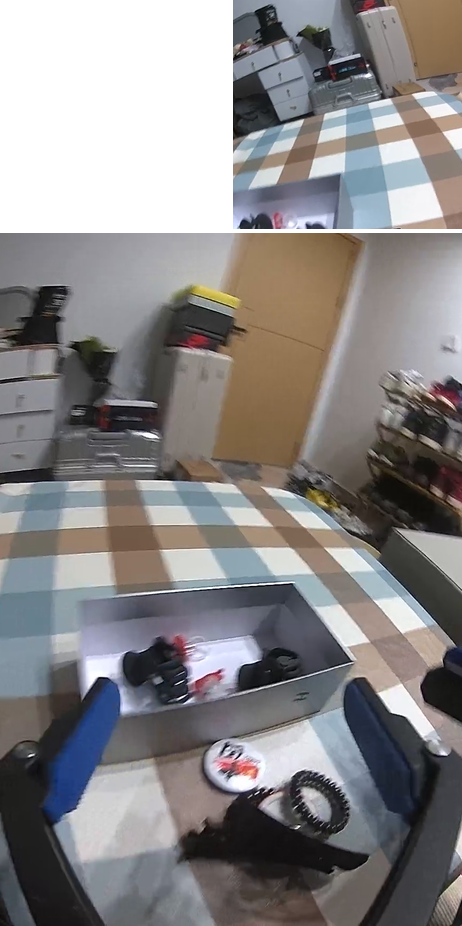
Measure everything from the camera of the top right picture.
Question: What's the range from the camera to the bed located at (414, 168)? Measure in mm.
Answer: 320

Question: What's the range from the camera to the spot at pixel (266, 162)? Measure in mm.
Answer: 456

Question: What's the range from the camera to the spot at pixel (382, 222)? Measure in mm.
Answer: 240

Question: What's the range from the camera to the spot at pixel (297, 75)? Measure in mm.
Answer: 1684

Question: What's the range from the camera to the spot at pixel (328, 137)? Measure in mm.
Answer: 489

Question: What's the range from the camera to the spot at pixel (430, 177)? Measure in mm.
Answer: 293

